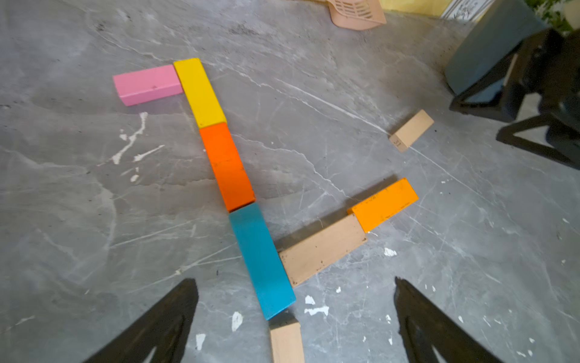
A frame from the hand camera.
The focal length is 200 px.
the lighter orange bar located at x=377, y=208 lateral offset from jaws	0.10 m right
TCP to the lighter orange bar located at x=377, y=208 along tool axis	0.12 m
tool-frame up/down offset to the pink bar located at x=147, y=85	0.07 m up
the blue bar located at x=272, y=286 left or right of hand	left
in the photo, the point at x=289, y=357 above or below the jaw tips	below
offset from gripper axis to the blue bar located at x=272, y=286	0.02 m left; 0.07 m down
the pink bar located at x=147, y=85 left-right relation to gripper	left
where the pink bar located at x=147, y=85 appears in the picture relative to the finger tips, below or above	above
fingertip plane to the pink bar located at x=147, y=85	0.17 m
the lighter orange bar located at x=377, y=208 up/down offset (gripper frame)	0.04 m down
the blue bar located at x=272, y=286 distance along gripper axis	0.05 m
